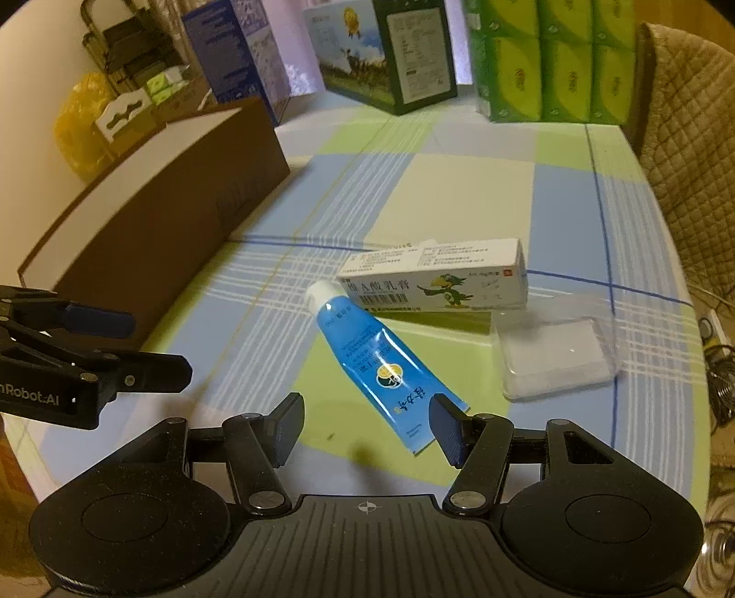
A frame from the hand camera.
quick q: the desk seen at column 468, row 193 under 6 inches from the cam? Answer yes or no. no
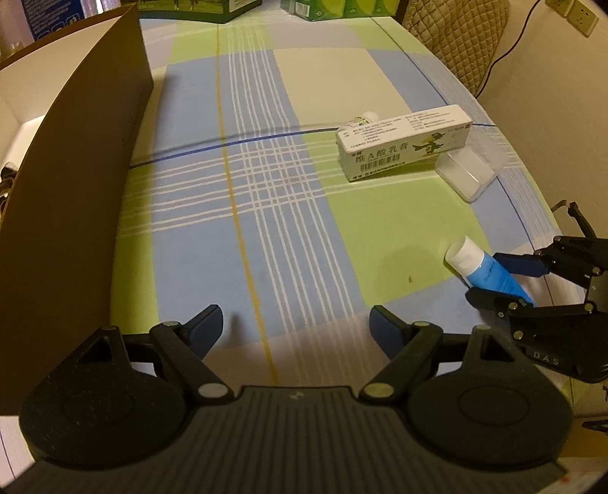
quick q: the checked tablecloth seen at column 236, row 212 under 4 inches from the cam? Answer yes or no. no
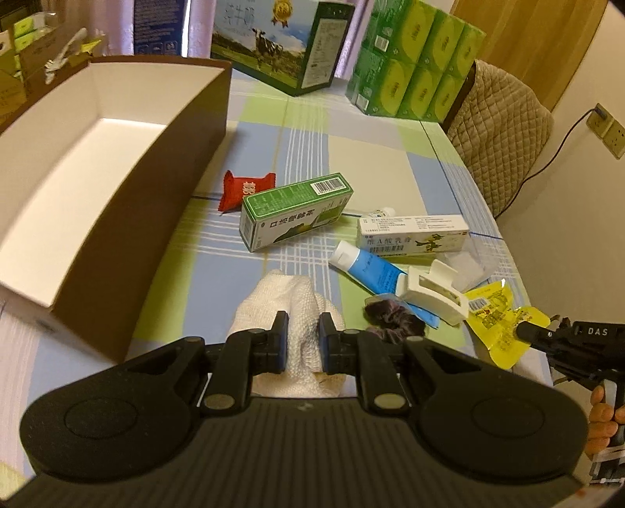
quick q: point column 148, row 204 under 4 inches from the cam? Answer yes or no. no
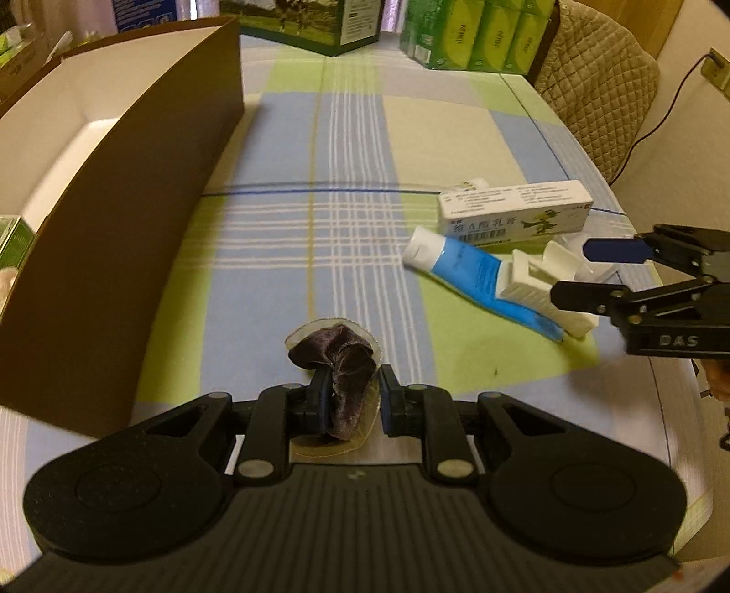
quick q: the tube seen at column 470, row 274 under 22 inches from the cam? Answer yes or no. yes
